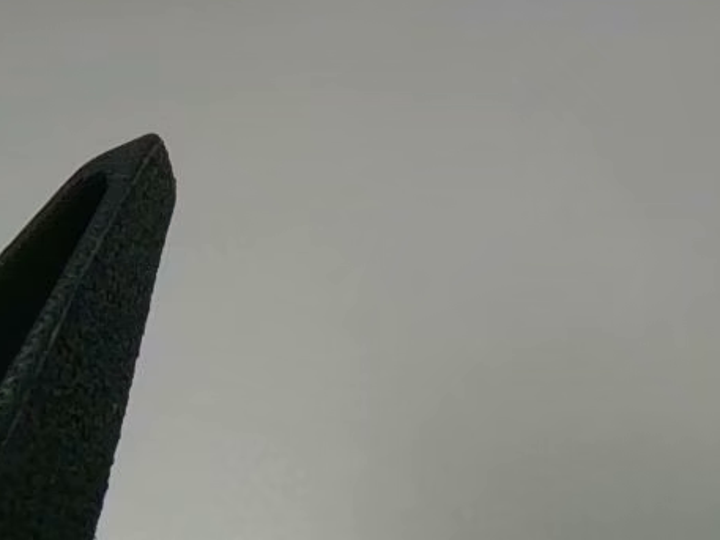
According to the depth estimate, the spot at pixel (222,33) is 39.8cm from the camera.
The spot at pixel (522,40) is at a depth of 37.2cm.
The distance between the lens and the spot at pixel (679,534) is 22.7cm.
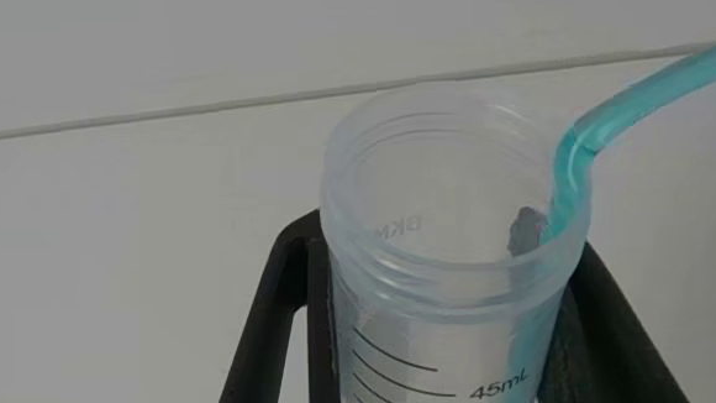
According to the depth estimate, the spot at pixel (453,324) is 10.0cm from the camera.
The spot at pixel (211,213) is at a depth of 39.0cm.
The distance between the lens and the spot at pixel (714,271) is 34.6cm.
